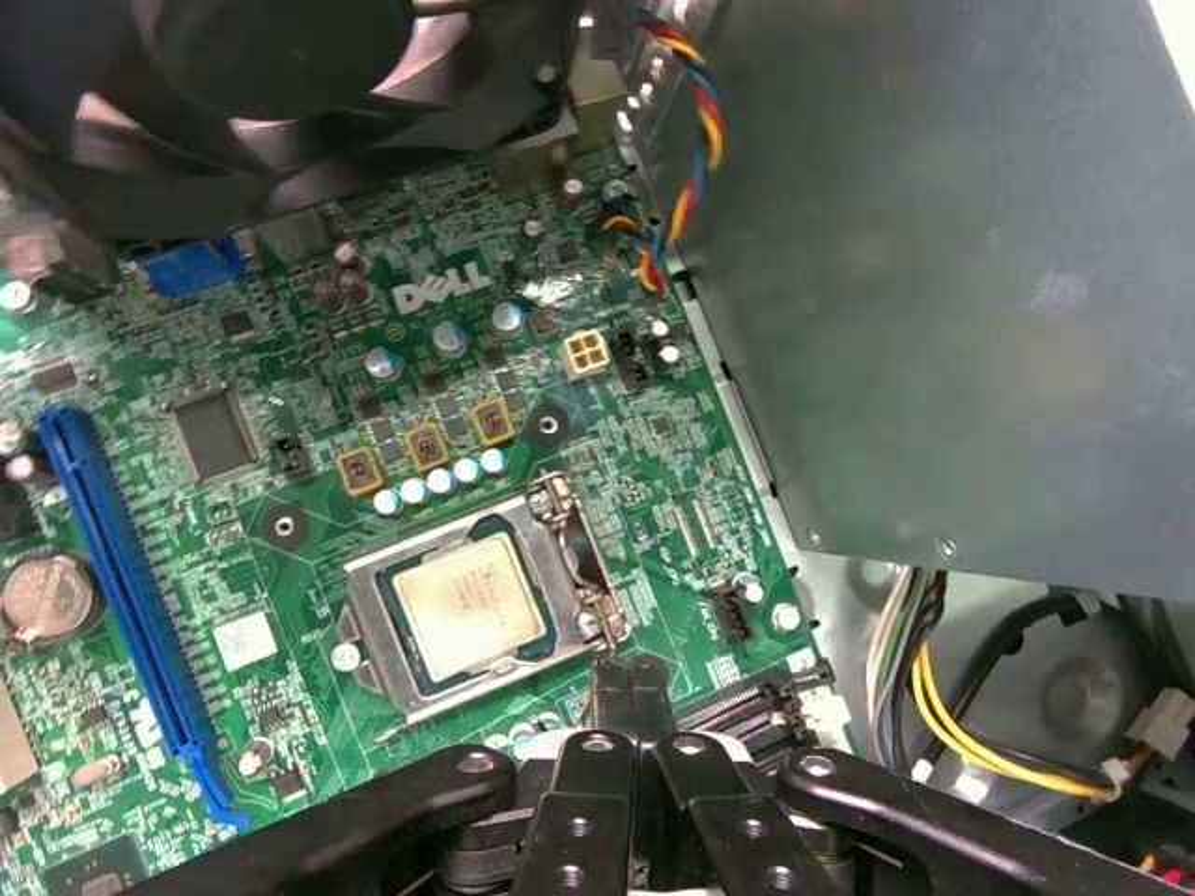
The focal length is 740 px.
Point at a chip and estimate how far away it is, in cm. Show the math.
Pixel: (210, 420)
Edges: (199, 397), (228, 471)
Size in the image = √((228 − 199)² + (471 − 397)²) = 79 px
True size ≈ 2.1 cm
Depth = focal length × true size / size in the image = 740 × 2.1 / 79 = 19.7 cm
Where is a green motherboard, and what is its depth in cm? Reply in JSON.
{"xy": [254, 437], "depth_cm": 19.5}
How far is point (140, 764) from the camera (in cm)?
18.6
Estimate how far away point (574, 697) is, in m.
0.205
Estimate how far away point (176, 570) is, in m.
0.190
